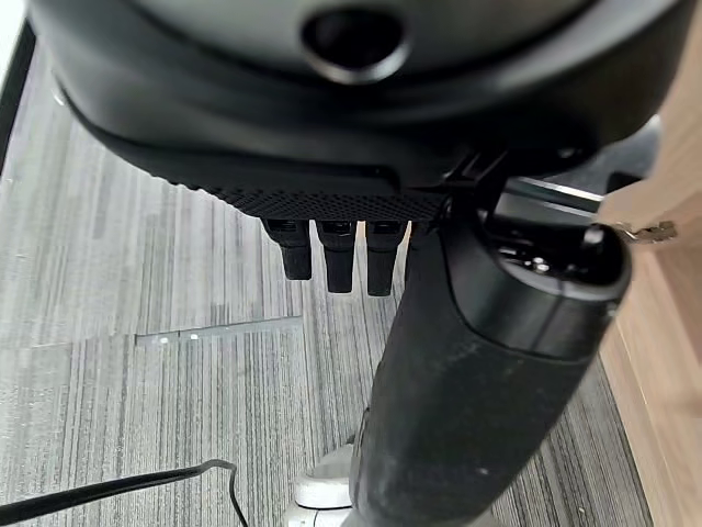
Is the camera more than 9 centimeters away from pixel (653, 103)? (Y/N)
N

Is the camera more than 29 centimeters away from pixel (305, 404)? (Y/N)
Y

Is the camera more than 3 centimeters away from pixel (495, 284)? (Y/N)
Y

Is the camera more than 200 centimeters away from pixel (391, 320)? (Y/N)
N

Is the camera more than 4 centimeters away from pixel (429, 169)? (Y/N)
Y

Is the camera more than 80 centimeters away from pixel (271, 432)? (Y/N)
N

